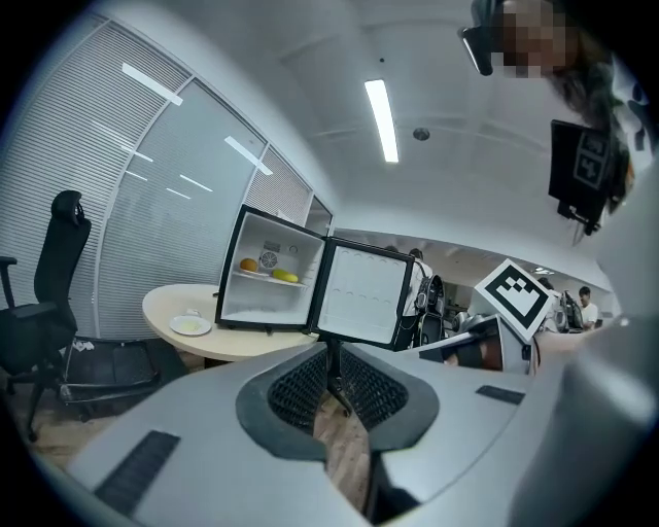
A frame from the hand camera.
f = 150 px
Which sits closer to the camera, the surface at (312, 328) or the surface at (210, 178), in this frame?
surface at (312, 328)
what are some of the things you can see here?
there's a small fridge with fruit in it, a round table with a plate, a black office chair and a black and white square marker.
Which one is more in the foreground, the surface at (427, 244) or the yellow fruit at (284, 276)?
yellow fruit at (284, 276)
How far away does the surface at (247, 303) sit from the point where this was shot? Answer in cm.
71.8
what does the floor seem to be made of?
it looks like wood, or something with a wood-look finish.
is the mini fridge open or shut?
it's open, with its door swung out to the side.
